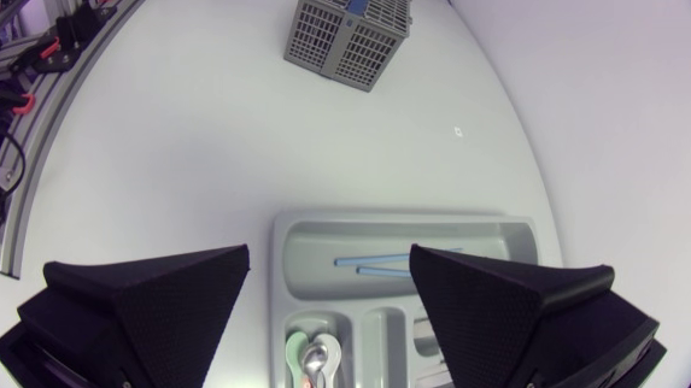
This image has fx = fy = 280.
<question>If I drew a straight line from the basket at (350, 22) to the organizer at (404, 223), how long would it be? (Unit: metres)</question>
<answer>0.241</answer>
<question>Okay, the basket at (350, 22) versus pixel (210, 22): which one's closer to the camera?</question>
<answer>basket at (350, 22)</answer>
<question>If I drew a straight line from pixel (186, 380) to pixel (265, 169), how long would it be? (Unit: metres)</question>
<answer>0.252</answer>
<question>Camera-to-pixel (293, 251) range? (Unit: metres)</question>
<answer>0.263</answer>
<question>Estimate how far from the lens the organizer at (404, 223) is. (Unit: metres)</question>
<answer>0.271</answer>
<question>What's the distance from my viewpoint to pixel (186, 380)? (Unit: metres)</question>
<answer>0.054</answer>
